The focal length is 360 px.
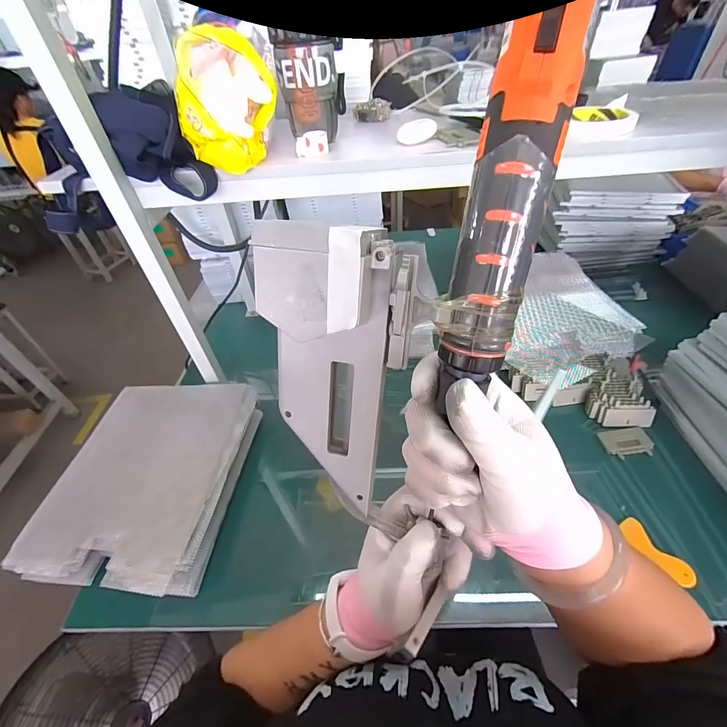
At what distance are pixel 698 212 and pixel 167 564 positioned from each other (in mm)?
1518

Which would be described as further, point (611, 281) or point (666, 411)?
point (611, 281)

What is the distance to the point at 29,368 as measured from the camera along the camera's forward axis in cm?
148.2

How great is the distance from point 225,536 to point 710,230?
4.137 ft

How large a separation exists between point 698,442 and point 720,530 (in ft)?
0.456

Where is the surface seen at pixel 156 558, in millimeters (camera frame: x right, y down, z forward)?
(-301, 283, 517)

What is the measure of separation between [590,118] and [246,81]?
495 mm

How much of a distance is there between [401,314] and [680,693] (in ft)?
0.963

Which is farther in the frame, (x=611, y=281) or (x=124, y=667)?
(x=611, y=281)

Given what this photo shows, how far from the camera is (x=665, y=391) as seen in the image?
672 millimetres

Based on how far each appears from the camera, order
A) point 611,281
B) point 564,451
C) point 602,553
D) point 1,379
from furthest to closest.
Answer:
point 1,379 → point 611,281 → point 564,451 → point 602,553

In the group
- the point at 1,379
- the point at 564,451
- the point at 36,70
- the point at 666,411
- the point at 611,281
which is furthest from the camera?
the point at 1,379

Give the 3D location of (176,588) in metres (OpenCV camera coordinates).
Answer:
(-0.265, 0.318, 0.503)

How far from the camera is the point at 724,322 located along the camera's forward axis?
53.4 centimetres

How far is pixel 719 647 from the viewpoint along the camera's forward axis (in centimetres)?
26.3

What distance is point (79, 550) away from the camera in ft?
1.768

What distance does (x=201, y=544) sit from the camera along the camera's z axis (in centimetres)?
54.1

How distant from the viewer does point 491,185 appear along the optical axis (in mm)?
156

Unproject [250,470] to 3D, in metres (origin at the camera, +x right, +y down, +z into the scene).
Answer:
(-0.215, 0.204, 0.676)

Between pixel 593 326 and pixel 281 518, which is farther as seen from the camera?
pixel 593 326

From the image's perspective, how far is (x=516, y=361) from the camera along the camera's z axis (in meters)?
0.736

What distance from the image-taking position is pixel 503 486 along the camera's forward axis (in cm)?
18.2

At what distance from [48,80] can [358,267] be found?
0.502m
